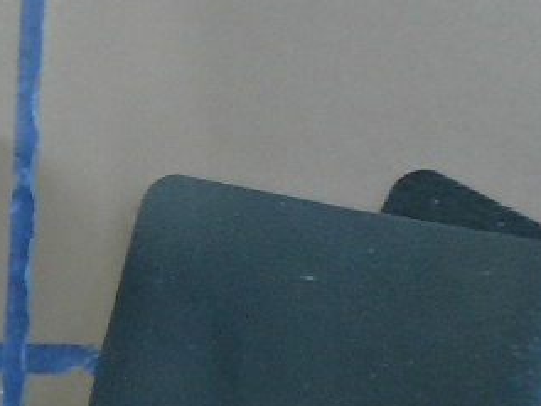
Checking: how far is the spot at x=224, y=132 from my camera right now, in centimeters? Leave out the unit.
25.1

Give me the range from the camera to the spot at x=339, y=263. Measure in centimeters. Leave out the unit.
23.1

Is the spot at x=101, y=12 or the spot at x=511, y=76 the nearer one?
spot at x=511, y=76

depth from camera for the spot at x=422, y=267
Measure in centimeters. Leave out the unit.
22.1

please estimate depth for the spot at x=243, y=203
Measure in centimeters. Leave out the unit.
24.5

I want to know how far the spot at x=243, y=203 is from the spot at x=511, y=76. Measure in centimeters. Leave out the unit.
9.0

